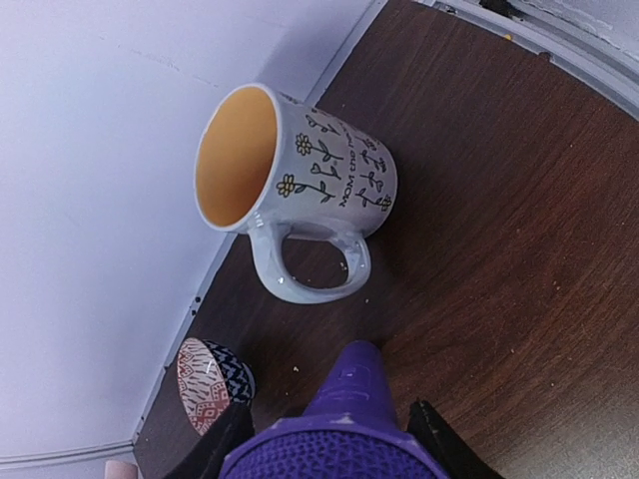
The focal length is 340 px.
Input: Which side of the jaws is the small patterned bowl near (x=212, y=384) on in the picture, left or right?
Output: Left
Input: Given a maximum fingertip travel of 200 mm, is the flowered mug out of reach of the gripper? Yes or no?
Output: No
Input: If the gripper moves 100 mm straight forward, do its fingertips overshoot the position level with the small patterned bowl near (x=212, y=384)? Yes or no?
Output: No
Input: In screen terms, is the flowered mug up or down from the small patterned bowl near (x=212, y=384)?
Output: Up
